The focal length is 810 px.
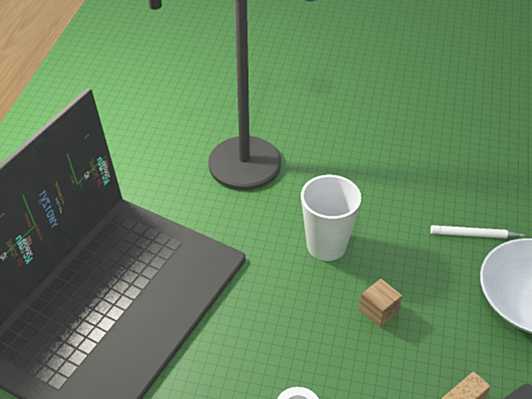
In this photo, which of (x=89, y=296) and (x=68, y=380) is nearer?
(x=68, y=380)

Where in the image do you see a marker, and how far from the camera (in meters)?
(473, 232), 1.132 meters

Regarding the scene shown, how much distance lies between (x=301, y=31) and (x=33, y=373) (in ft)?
2.641

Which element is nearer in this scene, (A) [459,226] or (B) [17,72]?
(A) [459,226]

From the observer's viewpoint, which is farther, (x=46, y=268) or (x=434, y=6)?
(x=434, y=6)

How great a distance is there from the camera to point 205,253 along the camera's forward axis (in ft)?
3.615

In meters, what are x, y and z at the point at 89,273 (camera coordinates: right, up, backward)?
(-0.235, -0.099, -1.077)

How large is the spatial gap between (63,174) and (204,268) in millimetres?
221

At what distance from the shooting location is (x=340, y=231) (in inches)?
41.58

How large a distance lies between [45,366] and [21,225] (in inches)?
6.86

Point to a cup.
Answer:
(329, 202)

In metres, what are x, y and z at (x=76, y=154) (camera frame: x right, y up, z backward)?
(-0.246, 0.059, -1.052)

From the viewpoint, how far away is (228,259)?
1.095 meters

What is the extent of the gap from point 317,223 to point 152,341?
25.7 centimetres

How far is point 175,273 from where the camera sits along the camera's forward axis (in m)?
1.079

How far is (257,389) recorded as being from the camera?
97.2 centimetres

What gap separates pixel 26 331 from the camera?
39.91 inches

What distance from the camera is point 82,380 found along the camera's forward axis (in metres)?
0.967

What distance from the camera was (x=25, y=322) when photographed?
1022 millimetres
